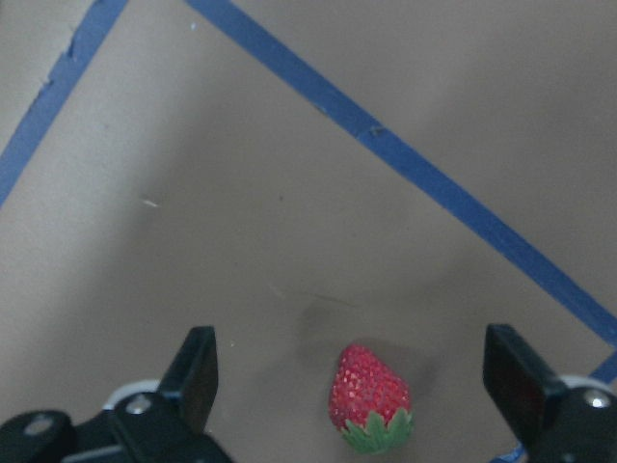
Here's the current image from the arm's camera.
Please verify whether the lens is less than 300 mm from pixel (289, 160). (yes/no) yes
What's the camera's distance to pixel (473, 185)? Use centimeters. Around 16.8 cm.
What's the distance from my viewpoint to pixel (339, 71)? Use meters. Approximately 0.159 m.
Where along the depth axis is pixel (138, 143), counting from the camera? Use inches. Estimated at 6.6 in.
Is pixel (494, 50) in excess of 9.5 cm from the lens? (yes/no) yes
